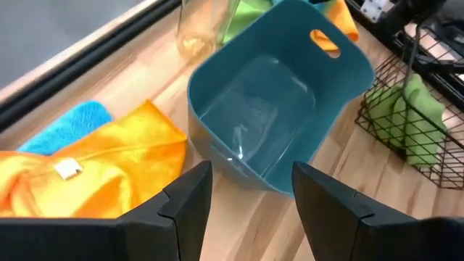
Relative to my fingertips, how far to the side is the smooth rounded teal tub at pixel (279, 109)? Right 7.1 cm.
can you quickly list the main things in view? plastic bin, cloths, wire basket, clear glass or jar, gripper fingers, wooden surface
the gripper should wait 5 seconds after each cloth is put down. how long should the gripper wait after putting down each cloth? it should wait 5 seconds.
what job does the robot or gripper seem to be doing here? probably sorting or tidying cloths
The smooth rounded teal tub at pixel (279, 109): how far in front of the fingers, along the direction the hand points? 31.7 cm.
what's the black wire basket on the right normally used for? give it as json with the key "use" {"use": "holding or storing small items"}
